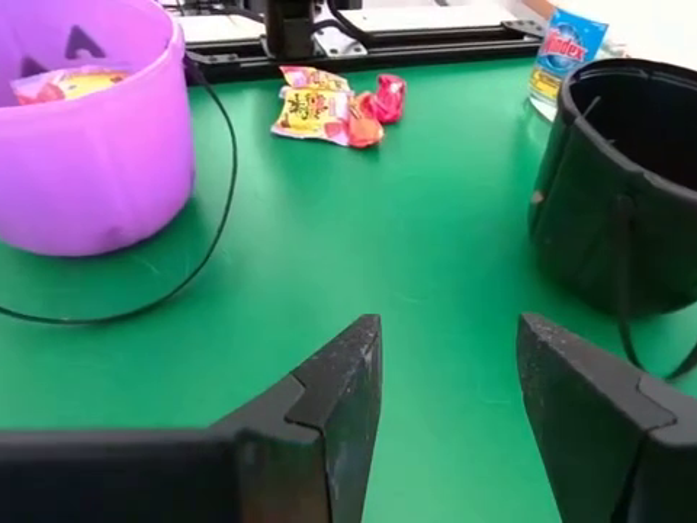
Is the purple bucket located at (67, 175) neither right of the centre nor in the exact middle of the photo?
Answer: yes
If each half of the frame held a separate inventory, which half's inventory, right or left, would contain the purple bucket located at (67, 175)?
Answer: left
